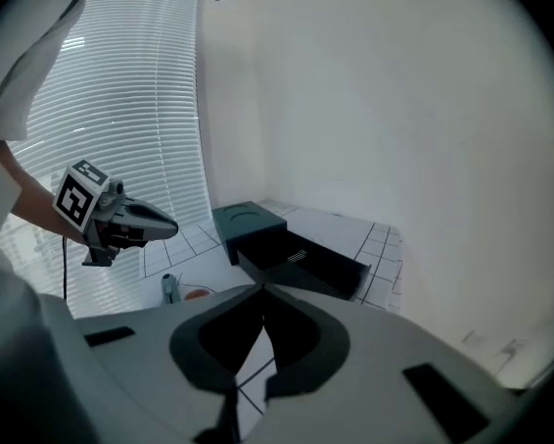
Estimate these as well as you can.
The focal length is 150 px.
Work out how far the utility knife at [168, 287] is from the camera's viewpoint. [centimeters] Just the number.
22.8
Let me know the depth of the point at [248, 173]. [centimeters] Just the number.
65.6
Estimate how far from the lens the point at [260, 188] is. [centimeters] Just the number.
72.5
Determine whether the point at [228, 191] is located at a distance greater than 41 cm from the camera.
Yes
